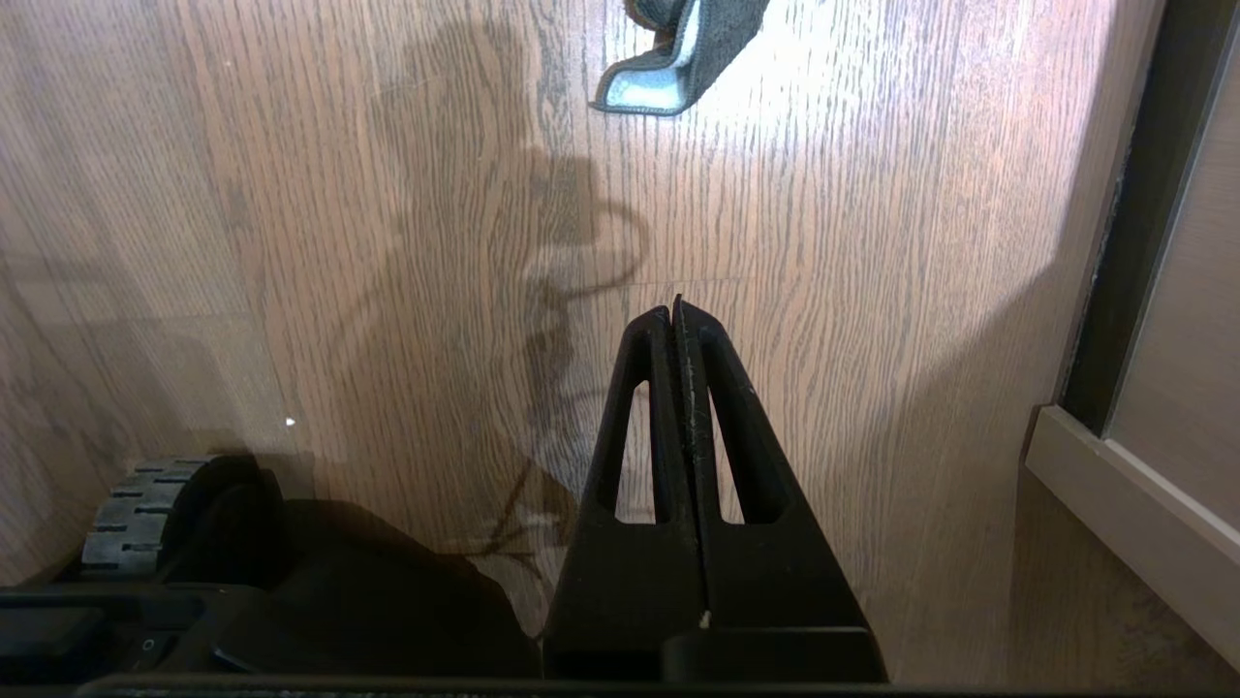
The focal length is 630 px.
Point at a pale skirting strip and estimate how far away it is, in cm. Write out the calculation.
Position in the image: (1125, 524)
Opposite edges: (1121, 560), (1185, 493)
Span in pixels = sqrt((1185 - 1121)^2 + (560 - 493)^2) = 93 px
Real span: about 6.2 cm
Depth = focal length * real span / span in pixels = 630 * 6.2 / 93 = 42.0 cm
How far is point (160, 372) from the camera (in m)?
0.48
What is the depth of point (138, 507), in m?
0.41
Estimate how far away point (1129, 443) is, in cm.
42.3
